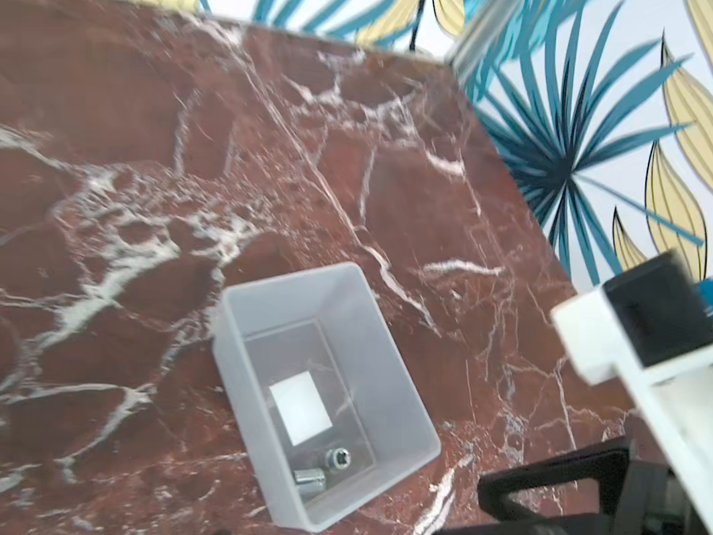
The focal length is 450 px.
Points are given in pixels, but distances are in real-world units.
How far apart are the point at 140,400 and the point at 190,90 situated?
0.941 ft

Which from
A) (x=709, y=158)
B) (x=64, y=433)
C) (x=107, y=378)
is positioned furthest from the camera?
(x=709, y=158)

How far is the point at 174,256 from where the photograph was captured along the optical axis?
14.26 inches

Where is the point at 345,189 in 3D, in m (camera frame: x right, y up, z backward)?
(-0.010, 0.077, -0.488)

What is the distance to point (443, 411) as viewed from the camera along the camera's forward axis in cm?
40.7

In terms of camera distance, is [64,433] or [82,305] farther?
[82,305]

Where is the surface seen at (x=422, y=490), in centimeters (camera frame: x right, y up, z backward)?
(5.6, -17.2, -36.0)

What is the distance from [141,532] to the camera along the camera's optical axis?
0.875ft

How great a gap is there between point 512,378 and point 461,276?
119 mm

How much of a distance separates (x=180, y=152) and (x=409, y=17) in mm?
434

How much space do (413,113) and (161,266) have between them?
0.406 metres

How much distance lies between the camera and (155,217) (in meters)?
0.371

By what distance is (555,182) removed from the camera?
0.681 m

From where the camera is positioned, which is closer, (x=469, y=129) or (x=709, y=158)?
(x=709, y=158)

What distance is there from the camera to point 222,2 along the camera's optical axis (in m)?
0.550

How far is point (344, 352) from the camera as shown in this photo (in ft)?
1.224

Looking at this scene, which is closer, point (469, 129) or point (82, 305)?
point (82, 305)

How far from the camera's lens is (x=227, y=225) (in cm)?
39.7

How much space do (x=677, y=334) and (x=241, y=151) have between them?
15.51 inches

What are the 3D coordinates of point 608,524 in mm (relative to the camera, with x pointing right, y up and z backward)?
(87, -82, -145)

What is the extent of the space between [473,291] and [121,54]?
410 millimetres

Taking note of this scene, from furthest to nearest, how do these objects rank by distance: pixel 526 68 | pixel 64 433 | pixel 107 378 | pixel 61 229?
pixel 526 68
pixel 61 229
pixel 107 378
pixel 64 433

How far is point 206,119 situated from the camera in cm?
44.5
